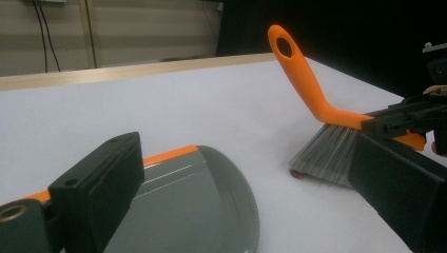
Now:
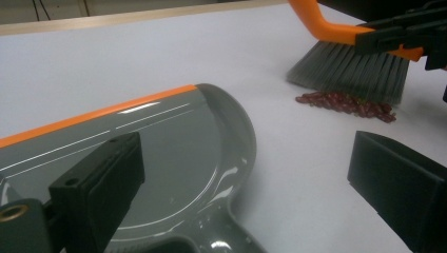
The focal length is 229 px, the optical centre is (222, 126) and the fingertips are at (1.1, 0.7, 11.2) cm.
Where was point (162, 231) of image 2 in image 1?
out of view
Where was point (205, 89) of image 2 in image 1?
[205, 150]
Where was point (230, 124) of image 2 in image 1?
[232, 192]
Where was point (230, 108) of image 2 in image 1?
[231, 174]
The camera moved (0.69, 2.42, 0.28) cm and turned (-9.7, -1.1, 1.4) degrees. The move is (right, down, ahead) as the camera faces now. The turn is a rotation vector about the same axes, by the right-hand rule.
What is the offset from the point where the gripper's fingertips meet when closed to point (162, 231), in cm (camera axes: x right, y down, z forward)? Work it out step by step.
Match in image 1: out of view, so can't triangulate
Estimated depth ≈ 14.3 cm
Right of the camera = (x - centre x) · depth / focal length = (162 - 222) · 14.3 / 229 = -3.7 cm
Down from the camera = (y - centre y) · depth / focal length = (231 - 126) · 14.3 / 229 = 6.6 cm
From the fingertips = (right, down, depth) - fingertips = (-3.7, 6.6, 14.3) - (1.1, 0.7, 11.2) = (-4.8, 5.9, 3.1) cm
Between the fingers? no
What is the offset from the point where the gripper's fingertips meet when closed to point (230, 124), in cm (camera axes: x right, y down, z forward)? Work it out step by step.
Match in image 1: (232, 192)
Lens distortion: small
With the camera's turn undone = (232, 192) rotated by (9.7, 1.1, -1.4) degrees = (237, 151)
Shift in y = 151 - 124 = 27 px
Pixels from centre = 151 - 126 = 25 px
Depth = (focal length · move down - pixels from centre · move ahead) / shift = (229 · 2.42 - 25 · 0.28) / 27 = (554.18 - 7) / 27 = 547.18 / 27 = 20.3 cm
Right of the camera = (x - centre x) · depth / focal length = (230 - 222) · 20.3 / 229 = 0.7 cm
Down from the camera = (y - centre y) · depth / focal length = (124 - 126) · 20.3 / 229 = -0.2 cm
From the fingertips = (right, down, depth) - fingertips = (0.7, -0.2, 20.3) - (1.1, 0.7, 11.2) = (-0.4, -0.9, 9.1) cm
Between the fingers? no
